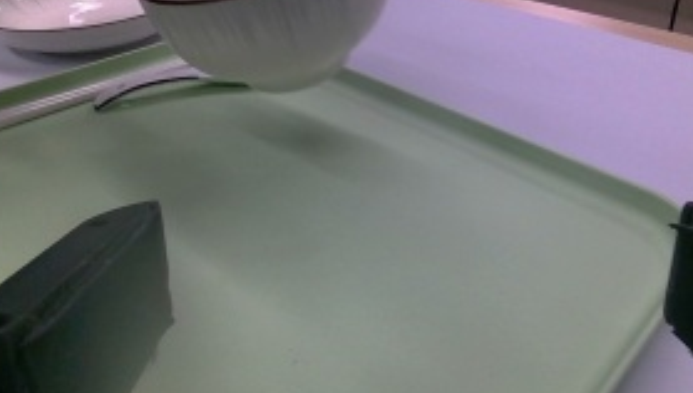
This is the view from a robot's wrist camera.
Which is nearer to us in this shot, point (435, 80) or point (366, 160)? point (366, 160)
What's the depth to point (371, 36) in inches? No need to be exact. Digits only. 18
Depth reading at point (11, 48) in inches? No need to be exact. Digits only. 18
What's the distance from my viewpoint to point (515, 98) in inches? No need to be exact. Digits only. 14
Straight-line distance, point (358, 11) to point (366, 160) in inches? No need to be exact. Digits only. 4
